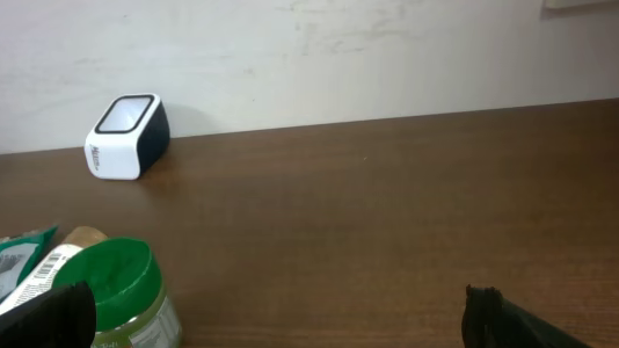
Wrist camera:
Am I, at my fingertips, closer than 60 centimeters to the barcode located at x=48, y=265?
Yes.

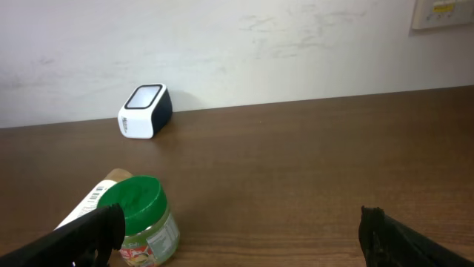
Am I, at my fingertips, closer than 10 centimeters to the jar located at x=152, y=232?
No.

